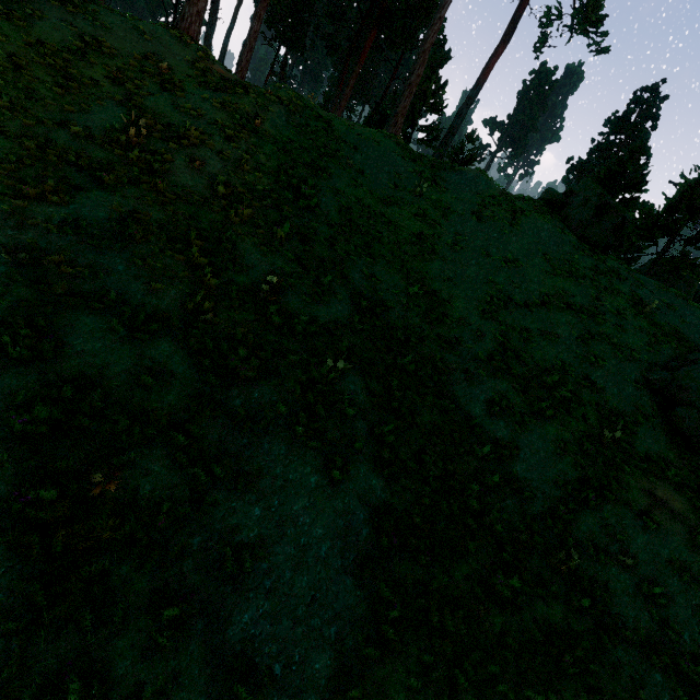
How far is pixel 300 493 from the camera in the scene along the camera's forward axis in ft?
20.3

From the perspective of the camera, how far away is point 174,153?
1093cm

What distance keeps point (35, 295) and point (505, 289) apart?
560 inches

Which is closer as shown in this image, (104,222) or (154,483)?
(154,483)

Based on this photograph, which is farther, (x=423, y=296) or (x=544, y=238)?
(x=544, y=238)

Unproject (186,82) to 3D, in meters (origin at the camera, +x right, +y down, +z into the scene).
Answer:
(-6.20, -10.14, 13.27)

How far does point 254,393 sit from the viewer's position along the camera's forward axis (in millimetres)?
6941

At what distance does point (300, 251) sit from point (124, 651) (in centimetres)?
965

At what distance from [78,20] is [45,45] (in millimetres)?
2162

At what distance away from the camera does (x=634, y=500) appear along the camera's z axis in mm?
9508

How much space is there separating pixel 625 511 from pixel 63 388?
13.0 meters

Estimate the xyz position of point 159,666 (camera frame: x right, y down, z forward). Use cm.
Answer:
(-252, 418, 462)

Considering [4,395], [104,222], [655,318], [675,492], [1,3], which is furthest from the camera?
[655,318]

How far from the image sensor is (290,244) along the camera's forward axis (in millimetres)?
11141

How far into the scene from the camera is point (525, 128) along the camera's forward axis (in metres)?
71.2

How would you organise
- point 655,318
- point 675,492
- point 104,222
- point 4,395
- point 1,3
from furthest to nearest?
point 655,318, point 1,3, point 675,492, point 104,222, point 4,395

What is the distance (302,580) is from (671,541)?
9.50 metres

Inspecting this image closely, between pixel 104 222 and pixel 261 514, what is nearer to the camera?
pixel 261 514

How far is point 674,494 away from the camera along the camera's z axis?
31.8ft

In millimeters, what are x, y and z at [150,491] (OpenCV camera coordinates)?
(-3099, 2199, 5434)

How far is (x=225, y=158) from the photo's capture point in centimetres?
1181

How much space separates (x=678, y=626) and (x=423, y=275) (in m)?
11.8

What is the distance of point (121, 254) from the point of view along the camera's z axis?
7953 millimetres
